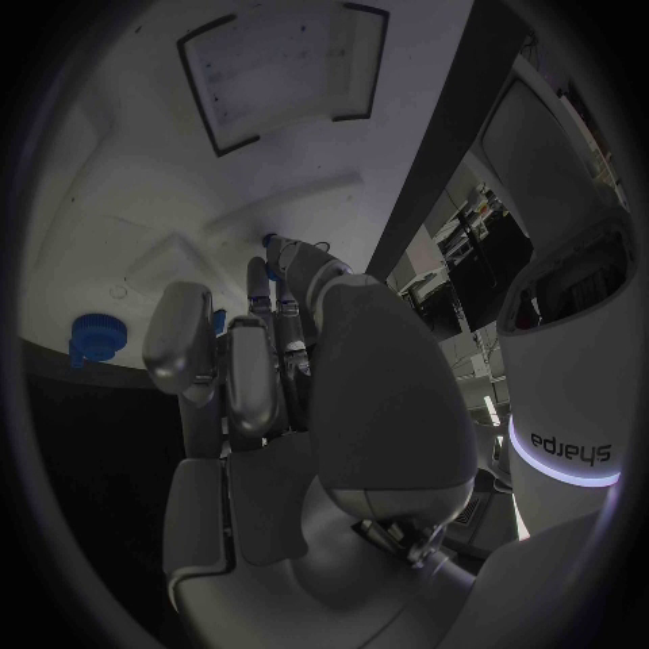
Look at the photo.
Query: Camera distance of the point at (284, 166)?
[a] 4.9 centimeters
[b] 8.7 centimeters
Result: [b]
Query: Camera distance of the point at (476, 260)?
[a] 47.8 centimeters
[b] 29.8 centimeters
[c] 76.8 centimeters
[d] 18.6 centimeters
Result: [c]
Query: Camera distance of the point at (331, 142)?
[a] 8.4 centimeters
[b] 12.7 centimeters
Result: [a]
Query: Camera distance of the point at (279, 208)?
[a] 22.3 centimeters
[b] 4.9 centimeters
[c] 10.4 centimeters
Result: [c]
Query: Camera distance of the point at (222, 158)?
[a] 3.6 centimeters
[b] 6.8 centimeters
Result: [b]
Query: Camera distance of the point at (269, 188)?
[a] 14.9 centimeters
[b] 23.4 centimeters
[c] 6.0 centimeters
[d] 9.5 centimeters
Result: [d]
